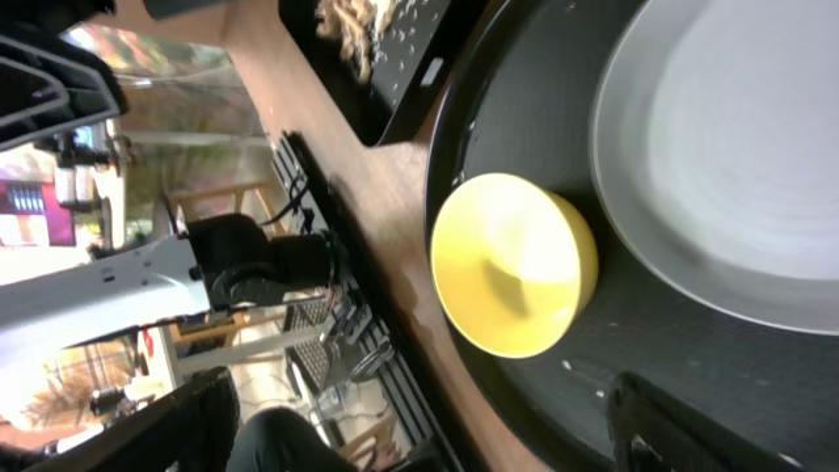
horizontal and vertical gripper correction for the grey plate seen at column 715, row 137	right: 15.6 cm; up: 2.6 cm
camera range to the grey plate	22.1 cm
